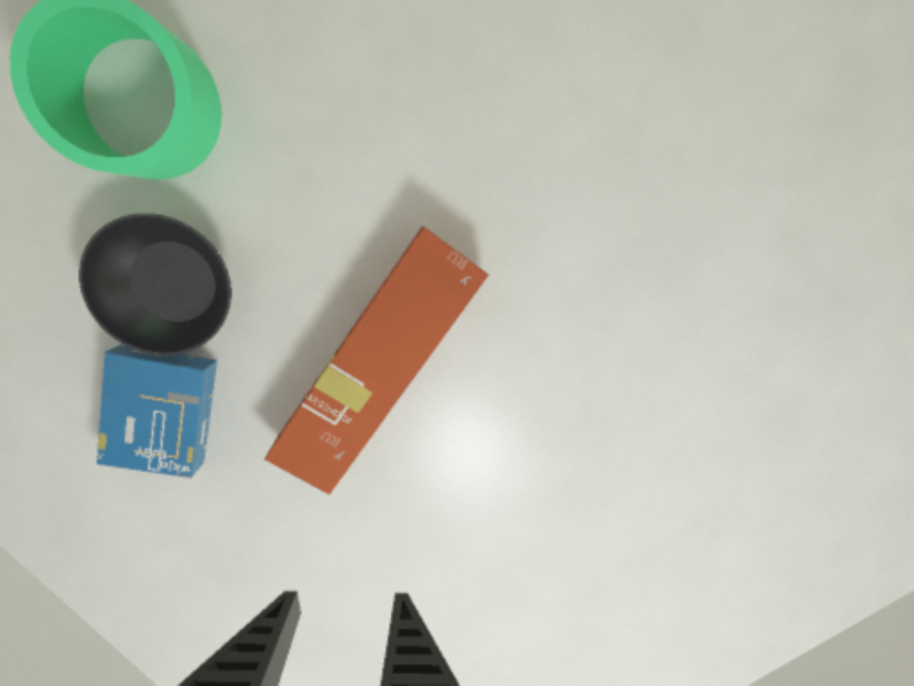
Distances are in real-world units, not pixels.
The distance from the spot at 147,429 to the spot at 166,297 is 3.7 inches.
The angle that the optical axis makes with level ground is 74 degrees.
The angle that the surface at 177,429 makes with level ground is 0 degrees.
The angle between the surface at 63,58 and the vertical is 0 degrees.
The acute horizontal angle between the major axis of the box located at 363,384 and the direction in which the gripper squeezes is 55 degrees.
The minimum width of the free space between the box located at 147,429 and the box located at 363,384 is 2.0 inches.
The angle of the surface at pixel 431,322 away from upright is 90 degrees.
